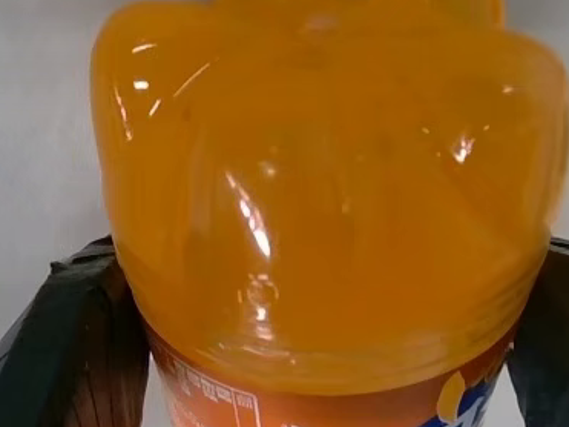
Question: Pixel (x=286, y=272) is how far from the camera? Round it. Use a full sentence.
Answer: In this image, the depth of pixel (x=286, y=272) is roughly 6 centimetres.

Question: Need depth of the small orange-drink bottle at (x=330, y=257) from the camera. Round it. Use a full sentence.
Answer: The range from the camera to the small orange-drink bottle at (x=330, y=257) is 6 centimetres.

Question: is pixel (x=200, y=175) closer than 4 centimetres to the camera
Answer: Nope

